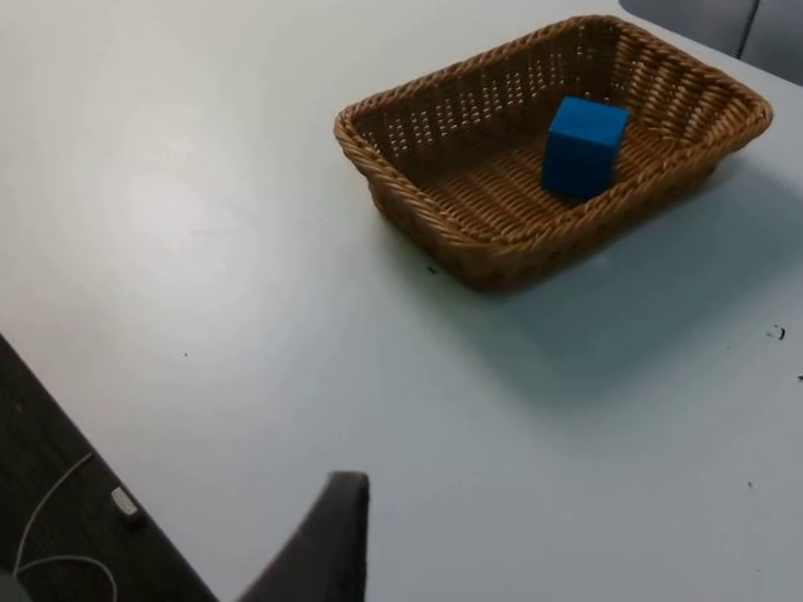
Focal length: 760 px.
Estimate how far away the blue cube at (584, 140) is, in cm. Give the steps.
Actual size ≈ 6.6 cm
Opposite edges: (571, 196), (593, 103)
Size in the image = √((593 − 571)² + (196 − 103)²) = 96 px
Distance = focal length × actual size / size in the image = 760 × 6.6 / 96 = 52.2 cm
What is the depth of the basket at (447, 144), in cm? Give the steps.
Actual size ≈ 27.0 cm
Opposite edges: (389, 220), (701, 64)
Size in the image = √((701 − 389)² + (220 − 64)²) = 349 px
Distance = focal length × actual size / size in the image = 760 × 27.0 / 349 = 58.8 cm
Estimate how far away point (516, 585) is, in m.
0.379
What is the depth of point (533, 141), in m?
0.612
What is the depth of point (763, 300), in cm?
51.8
